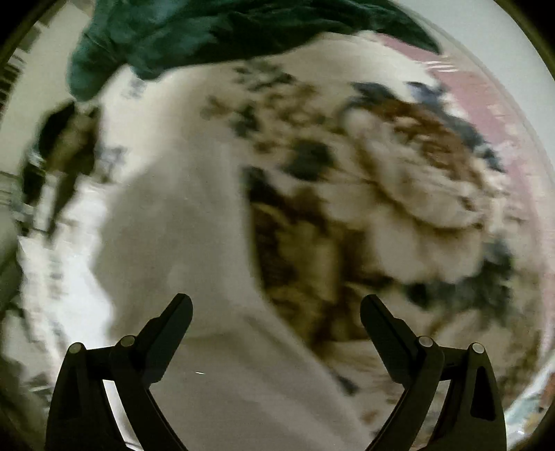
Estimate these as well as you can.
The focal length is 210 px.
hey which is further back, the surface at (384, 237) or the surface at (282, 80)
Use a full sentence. Between the surface at (384, 237) and the surface at (282, 80), the one lying at greater depth is the surface at (282, 80).
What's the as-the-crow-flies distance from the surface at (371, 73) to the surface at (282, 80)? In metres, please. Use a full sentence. The actual distance between the surface at (371, 73) and the surface at (282, 80) is close to 0.114 meters.
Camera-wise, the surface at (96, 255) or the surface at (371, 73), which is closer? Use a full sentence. Between the surface at (96, 255) and the surface at (371, 73), the lens is nearest to the surface at (371, 73).
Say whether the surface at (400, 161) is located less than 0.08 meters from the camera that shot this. no
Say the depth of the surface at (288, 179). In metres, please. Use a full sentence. The distance between the lens and the surface at (288, 179) is 0.197 meters.
